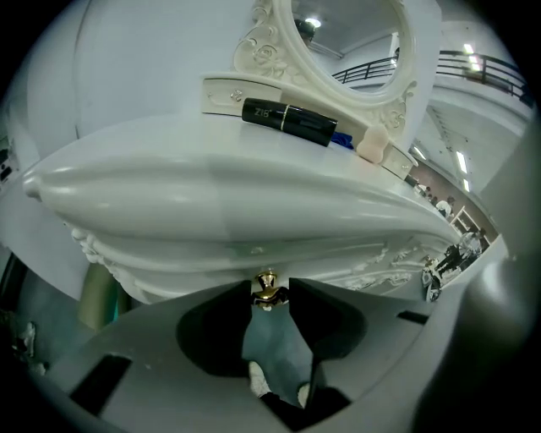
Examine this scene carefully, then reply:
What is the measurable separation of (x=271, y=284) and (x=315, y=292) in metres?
0.04

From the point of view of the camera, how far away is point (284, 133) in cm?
8.5

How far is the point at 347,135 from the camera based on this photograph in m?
0.33

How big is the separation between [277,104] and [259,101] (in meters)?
0.01

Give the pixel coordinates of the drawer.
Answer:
(253, 249)

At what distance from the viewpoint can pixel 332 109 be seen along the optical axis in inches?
9.38

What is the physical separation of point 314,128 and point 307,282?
110 mm

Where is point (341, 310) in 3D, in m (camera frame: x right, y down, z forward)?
(0.034, 0.044, 0.047)

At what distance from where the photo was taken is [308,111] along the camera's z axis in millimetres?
75

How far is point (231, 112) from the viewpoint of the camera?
0.727 ft

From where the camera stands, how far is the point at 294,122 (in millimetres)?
80

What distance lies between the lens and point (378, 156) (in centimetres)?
14.0

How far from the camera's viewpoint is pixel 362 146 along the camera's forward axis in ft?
0.48

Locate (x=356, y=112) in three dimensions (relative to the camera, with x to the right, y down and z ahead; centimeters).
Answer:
(29.2, -35.0, 30.4)

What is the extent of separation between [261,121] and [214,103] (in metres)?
0.23
